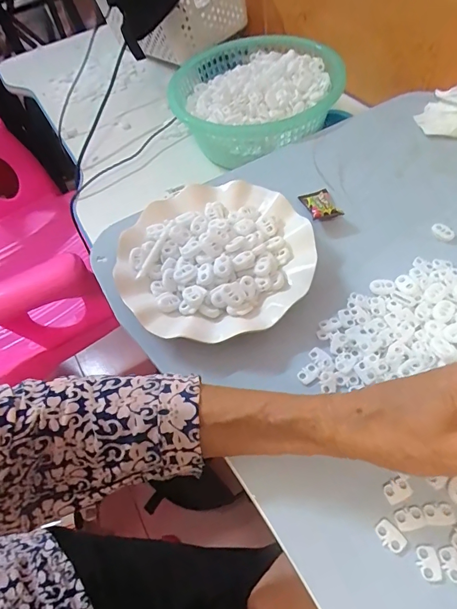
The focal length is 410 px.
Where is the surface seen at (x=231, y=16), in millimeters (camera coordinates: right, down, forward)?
(7, -562, 792)

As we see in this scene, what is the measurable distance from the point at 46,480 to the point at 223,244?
9.31 inches

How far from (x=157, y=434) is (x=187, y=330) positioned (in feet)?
0.312

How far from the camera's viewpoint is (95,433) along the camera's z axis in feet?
0.893

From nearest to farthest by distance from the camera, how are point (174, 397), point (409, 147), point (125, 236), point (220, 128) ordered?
point (174, 397)
point (125, 236)
point (409, 147)
point (220, 128)

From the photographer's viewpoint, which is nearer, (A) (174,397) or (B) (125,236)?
(A) (174,397)

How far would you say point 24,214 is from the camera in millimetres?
1023

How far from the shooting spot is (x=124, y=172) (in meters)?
0.643

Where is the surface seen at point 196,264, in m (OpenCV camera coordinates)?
(-0.030, -0.037, 0.379)

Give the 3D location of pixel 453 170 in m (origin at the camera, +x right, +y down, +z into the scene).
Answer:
(0.246, -0.147, 0.445)

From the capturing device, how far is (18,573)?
352 millimetres

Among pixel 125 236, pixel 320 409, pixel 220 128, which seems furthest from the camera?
pixel 220 128

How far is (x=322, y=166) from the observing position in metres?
0.467

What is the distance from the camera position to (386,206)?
0.426 m

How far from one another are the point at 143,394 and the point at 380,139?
408 millimetres

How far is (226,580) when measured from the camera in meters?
0.417

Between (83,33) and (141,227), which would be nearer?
(141,227)

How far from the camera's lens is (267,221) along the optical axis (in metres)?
0.397

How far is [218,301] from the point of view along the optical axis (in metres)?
0.349

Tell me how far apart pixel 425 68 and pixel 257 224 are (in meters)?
0.361

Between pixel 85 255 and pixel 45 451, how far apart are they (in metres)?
0.755

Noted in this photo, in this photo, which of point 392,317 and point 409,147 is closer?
point 392,317

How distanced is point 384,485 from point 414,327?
12.9 cm
